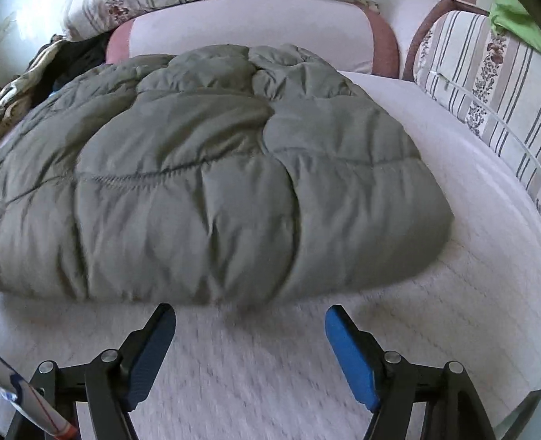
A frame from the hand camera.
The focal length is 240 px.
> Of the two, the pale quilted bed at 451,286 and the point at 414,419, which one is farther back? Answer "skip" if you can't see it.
The pale quilted bed at 451,286.
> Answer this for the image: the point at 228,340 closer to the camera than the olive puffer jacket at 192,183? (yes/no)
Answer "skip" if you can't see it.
No.
